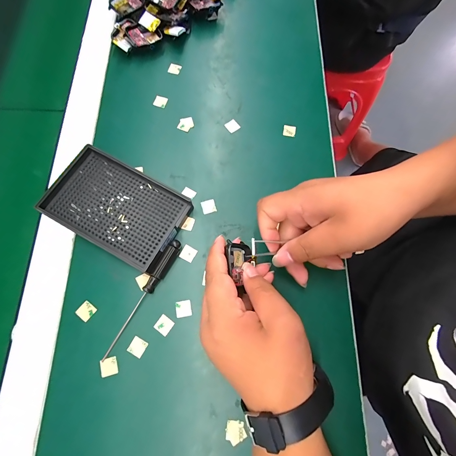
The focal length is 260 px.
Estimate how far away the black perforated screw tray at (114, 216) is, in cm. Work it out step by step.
Opposite edges: (60, 174), (172, 240)
Real size ≈ 14.2 cm
Size in pixels = √((172 - 60)² + (240 - 174)²) = 130 px
Distance from the camera = focal length · real size / size in pixels = 260 · 14.2 / 130 = 28.4 cm
